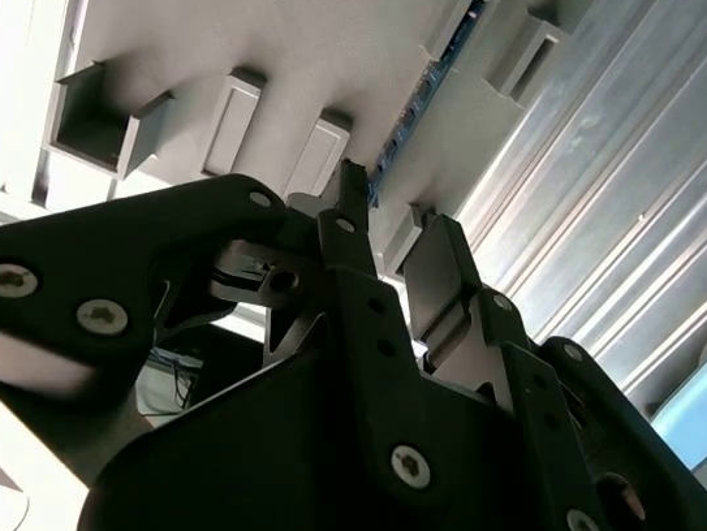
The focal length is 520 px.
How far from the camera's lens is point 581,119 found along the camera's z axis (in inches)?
10.35

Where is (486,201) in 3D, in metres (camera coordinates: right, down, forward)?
(0.075, -0.036, 0.290)

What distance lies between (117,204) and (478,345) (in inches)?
3.03

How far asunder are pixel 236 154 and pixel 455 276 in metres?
0.166

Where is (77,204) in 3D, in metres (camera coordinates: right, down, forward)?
(-0.161, -0.035, 0.299)

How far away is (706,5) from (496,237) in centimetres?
14.8

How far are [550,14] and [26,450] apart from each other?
25.4 centimetres

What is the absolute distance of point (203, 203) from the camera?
102 mm

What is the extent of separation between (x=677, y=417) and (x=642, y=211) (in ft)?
0.449

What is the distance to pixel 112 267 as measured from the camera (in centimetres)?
7.8

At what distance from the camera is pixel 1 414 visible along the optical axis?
67 millimetres

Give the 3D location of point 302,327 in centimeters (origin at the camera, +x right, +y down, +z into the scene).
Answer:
(-1.0, 1.3, 10.8)

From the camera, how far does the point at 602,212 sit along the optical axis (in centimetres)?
29.2

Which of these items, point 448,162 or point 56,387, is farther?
point 448,162

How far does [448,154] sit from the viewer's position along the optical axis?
27.0cm

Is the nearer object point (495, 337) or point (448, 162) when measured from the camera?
point (495, 337)

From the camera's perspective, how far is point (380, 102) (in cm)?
25.5

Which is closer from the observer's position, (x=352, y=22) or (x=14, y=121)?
(x=352, y=22)

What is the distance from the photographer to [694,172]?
278 mm

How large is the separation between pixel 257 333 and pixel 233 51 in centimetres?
18.3

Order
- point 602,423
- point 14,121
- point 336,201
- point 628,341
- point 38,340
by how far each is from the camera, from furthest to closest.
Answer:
point 628,341 → point 14,121 → point 336,201 → point 602,423 → point 38,340

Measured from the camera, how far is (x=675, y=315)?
330 millimetres

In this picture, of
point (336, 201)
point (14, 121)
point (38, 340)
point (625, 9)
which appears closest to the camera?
point (38, 340)
